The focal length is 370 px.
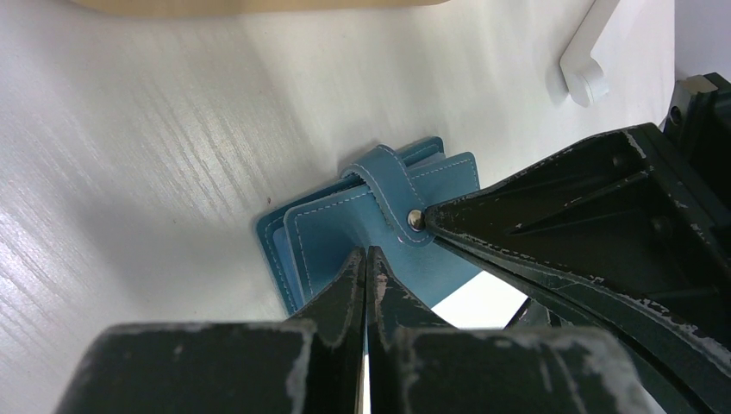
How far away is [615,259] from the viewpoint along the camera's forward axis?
0.115 meters

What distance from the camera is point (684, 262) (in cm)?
10.3

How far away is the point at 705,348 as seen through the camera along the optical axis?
0.269ft

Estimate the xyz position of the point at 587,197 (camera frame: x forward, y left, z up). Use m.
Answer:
(0.125, -0.073, 0.004)

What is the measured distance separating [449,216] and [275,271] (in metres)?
0.072

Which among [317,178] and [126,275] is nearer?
[126,275]

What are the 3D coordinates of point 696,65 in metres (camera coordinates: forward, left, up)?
(0.462, -0.407, 0.179)

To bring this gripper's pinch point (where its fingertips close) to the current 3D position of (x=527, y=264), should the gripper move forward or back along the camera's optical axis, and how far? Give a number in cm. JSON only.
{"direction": "back", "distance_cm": 2.7}

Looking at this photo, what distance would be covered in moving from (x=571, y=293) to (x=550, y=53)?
19.2cm

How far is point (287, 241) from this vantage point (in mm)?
135

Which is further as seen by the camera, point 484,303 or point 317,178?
point 484,303

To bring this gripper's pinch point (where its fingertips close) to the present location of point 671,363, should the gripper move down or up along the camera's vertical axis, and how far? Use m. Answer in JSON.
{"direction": "down", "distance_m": 0.021}

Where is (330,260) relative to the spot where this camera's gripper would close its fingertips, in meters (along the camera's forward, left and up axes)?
(-0.006, 0.014, -0.001)

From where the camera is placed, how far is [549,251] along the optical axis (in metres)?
0.125

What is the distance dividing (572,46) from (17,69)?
287 millimetres

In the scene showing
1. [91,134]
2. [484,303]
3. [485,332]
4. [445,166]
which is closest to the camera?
[485,332]

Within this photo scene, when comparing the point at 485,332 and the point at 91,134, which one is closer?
the point at 485,332

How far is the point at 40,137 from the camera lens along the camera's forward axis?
0.097m

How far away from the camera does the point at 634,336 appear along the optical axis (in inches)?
4.05

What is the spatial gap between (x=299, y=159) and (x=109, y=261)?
7.0 cm

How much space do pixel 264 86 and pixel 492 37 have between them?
139mm

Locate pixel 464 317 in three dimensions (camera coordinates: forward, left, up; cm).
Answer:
(22.8, -5.7, -6.7)

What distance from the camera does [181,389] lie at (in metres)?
0.030

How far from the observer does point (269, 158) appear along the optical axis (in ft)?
0.449

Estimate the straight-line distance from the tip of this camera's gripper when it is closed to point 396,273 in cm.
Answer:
2.4

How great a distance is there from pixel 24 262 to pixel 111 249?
19 mm

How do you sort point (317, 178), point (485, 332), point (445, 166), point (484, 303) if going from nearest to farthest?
point (485, 332) → point (317, 178) → point (445, 166) → point (484, 303)
